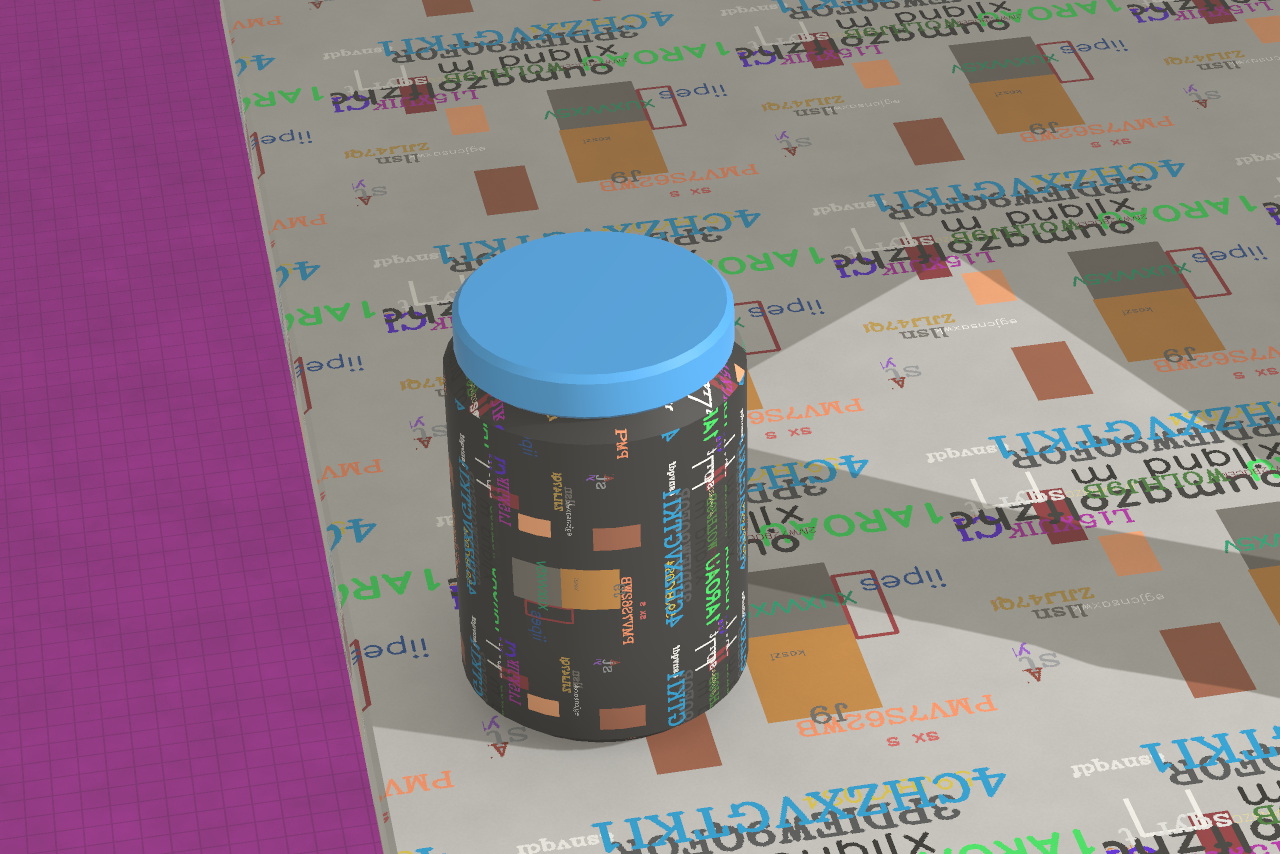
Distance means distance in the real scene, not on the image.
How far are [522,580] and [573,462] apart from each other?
49mm

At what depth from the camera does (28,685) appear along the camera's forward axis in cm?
250.7

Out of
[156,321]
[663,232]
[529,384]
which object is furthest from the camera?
[156,321]

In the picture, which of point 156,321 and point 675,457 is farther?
point 156,321

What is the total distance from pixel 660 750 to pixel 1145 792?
145 mm

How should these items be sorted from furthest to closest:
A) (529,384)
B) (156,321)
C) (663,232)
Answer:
(156,321) → (663,232) → (529,384)

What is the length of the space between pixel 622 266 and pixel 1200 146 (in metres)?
0.39

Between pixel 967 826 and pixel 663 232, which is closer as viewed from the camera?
pixel 967 826

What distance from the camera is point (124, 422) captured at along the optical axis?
2794 mm

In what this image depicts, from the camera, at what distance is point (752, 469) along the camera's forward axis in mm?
1132

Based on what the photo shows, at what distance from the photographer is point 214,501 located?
269.8cm

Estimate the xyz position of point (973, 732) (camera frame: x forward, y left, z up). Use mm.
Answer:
(1015, -101, -92)

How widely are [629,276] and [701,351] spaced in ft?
0.14

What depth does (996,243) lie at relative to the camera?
4.099 feet

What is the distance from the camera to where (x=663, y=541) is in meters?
0.97

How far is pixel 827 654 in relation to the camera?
104.8 cm

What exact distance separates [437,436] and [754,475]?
0.365 ft

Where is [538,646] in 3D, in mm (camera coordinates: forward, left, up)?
(992, 30, -65)

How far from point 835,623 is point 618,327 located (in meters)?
0.15

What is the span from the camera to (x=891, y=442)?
3.752ft

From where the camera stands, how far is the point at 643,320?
37.90 inches

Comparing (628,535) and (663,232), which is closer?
(628,535)

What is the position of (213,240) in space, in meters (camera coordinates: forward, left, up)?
(3.034, 0.385, 0.168)
